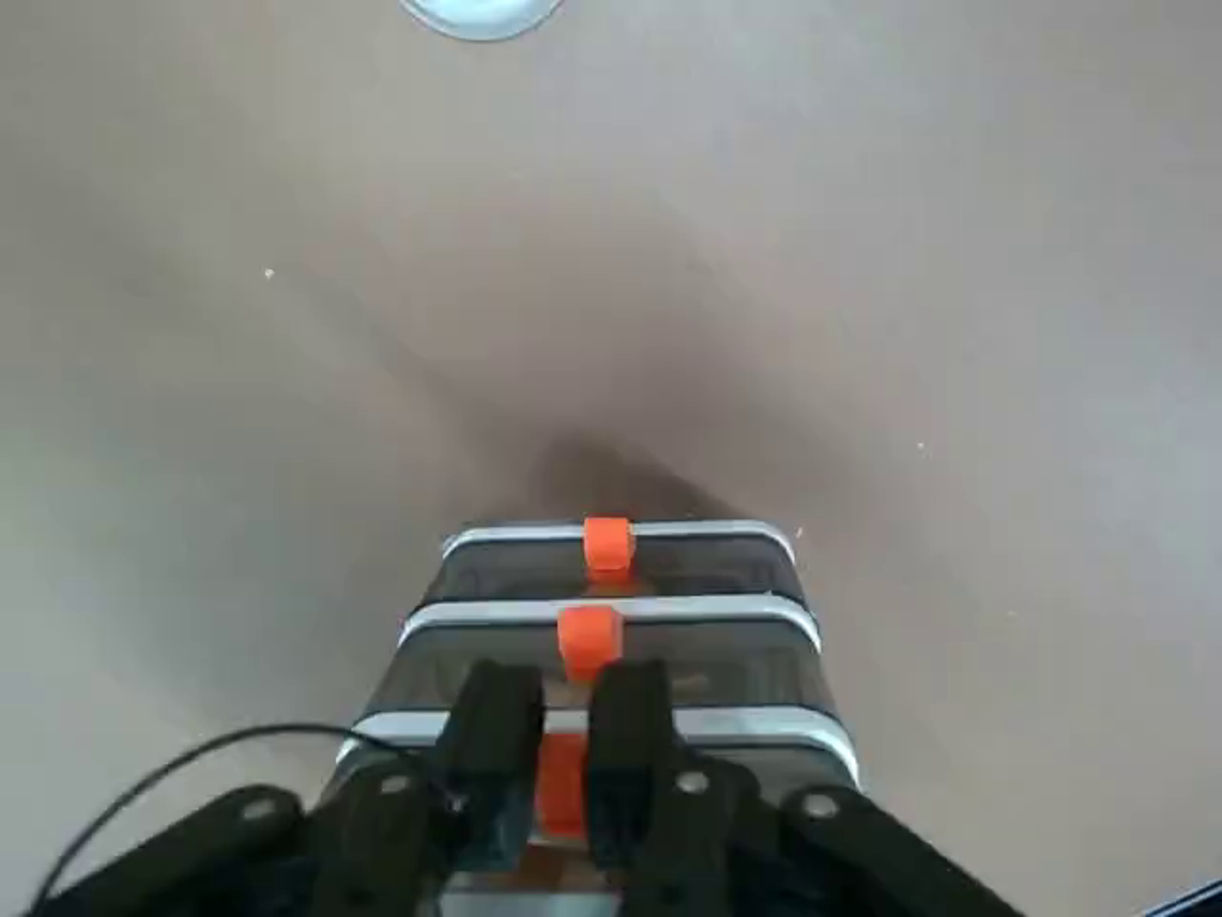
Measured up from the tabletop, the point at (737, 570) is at 0.030 metres.
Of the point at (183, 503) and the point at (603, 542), the point at (603, 542) is higher.
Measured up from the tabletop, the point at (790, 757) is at 0.110 metres.
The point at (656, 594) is 0.046 metres above the tabletop.
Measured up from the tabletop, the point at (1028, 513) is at 0.000 metres.
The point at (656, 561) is 0.024 metres above the tabletop.
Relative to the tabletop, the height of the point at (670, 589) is 0.043 metres.
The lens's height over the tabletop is 0.242 metres.
